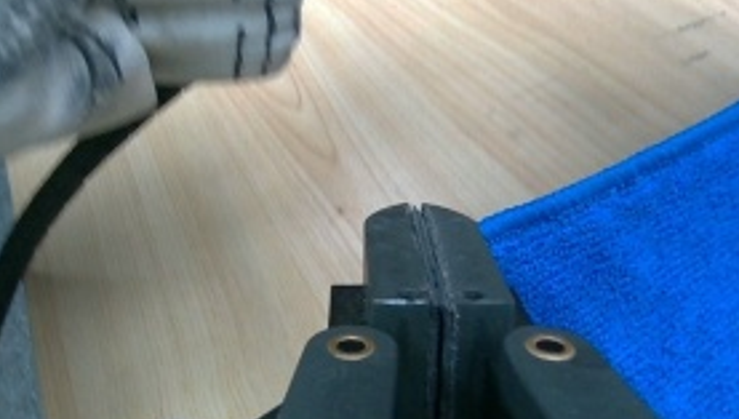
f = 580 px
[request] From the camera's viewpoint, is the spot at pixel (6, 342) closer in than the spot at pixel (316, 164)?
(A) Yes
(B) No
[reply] (B)
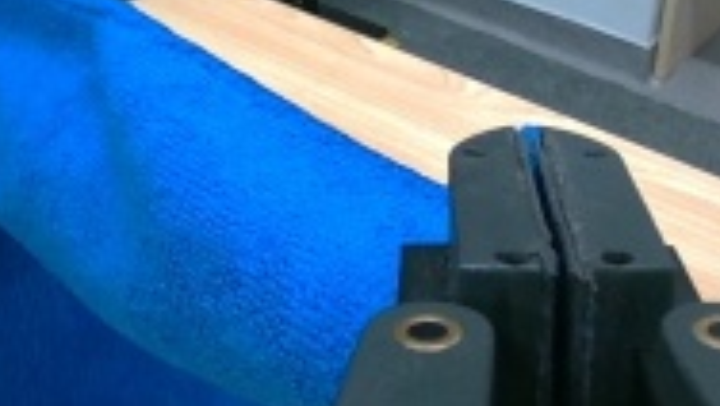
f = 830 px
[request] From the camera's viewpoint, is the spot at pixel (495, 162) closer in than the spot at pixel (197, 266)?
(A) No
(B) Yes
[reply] (B)
